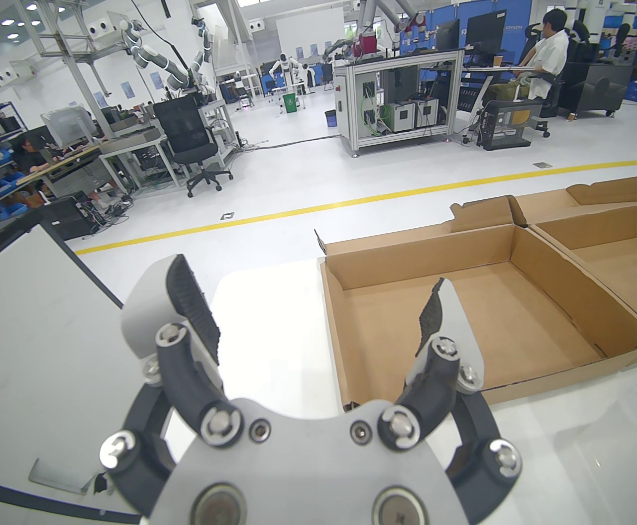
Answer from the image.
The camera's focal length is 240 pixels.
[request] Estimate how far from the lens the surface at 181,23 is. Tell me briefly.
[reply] Depth: 10.6 ft.
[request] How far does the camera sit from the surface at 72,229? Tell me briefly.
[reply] Depth: 8.7 ft.
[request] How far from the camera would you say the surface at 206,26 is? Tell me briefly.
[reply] Somewhere near 11.2 ft.
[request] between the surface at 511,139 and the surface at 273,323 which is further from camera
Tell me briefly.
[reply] That's the surface at 511,139.
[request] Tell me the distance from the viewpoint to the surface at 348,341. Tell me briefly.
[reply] The depth is 0.9 ft.
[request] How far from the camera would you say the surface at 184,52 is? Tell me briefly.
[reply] 11.3 ft from the camera.
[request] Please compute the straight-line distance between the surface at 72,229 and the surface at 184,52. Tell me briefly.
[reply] My estimate is 10.2 ft.
